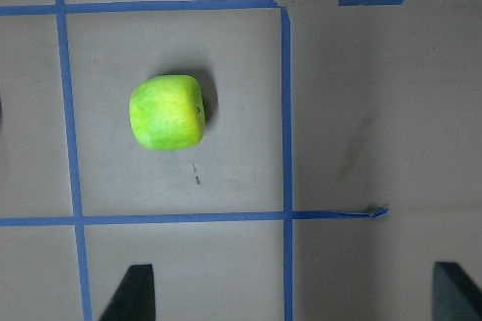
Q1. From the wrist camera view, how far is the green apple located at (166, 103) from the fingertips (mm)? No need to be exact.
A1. 299

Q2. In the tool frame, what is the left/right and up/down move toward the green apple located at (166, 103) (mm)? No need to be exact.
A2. left 102; up 29

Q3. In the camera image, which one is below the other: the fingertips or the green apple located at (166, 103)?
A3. the fingertips

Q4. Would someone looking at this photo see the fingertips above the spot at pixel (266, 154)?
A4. no

